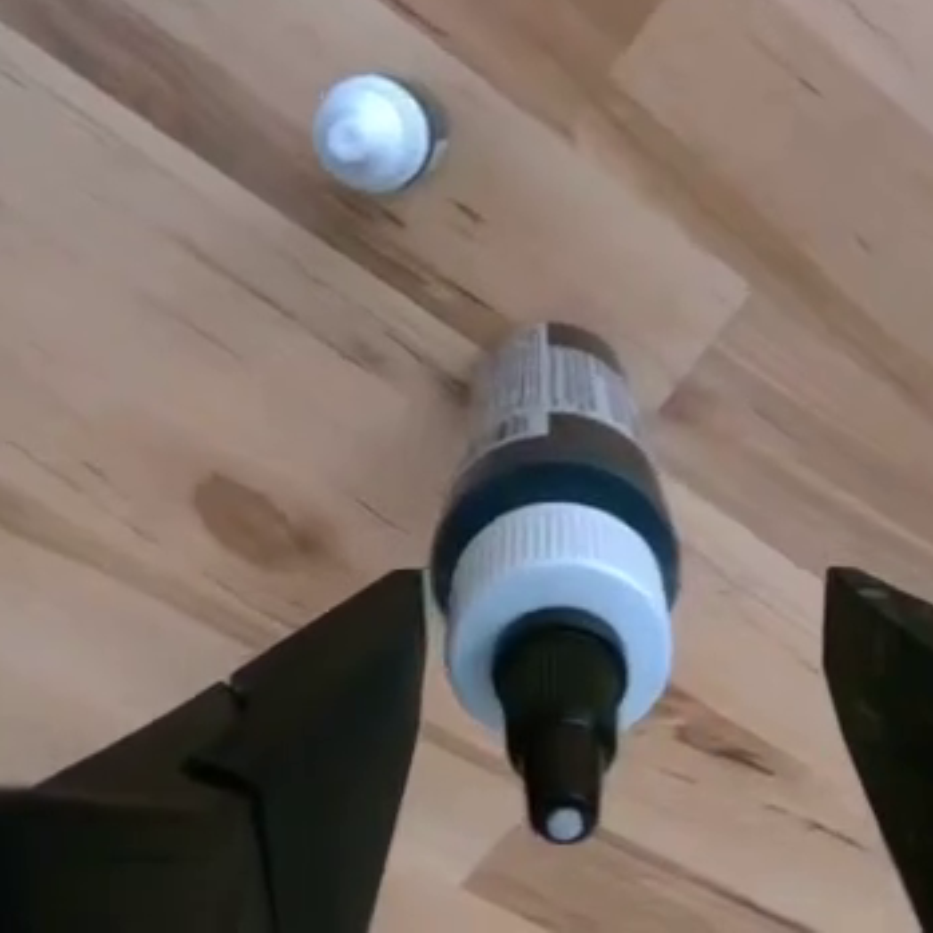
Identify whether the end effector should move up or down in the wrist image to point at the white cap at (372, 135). Up
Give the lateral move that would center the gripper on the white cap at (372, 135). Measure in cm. Left by 4 cm
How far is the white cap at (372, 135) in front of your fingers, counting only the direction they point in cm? 4 cm
